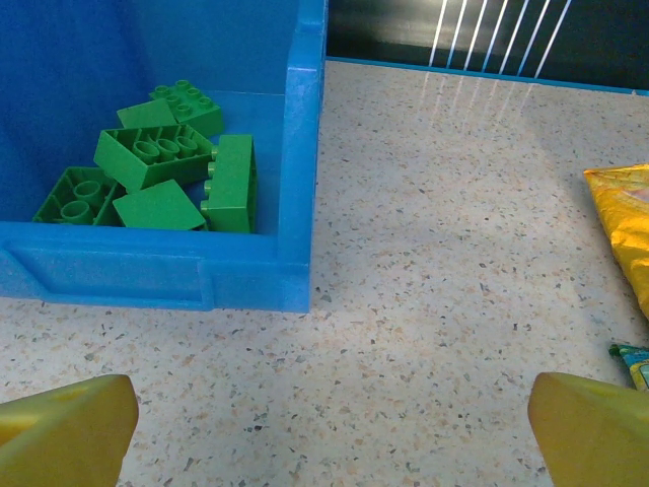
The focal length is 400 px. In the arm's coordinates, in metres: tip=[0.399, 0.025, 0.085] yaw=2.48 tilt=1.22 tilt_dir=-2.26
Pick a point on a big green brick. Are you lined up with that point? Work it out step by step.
Big green brick: at (143, 157)
Where the gripper would land, going straight down: (318, 479)
Error right in the image ≈ -0.092 m
Error up in the image ≈ 0.133 m
Image right, in the arm's axes = (cos(yaw), sin(yaw)) = (cos(2.48), sin(2.48)) = (-0.789, 0.614)
Image up, in the arm's axes = (-sin(yaw), cos(yaw)) = (-0.614, -0.789)
Move = error right × image right + error up × image up = -0.092 × (-0.789, 0.614) + 0.133 × (-0.614, -0.789) = (-0.009, -0.161) m
Target = tip + move = (0.399, 0.025) + (-0.009, -0.161) = (0.390, -0.136) m
Length of the move = √((-0.009)² + (-0.161)²) = 0.161 m
Lined up (within 0.02 m)? 0.161 ≥ 0.02, so no
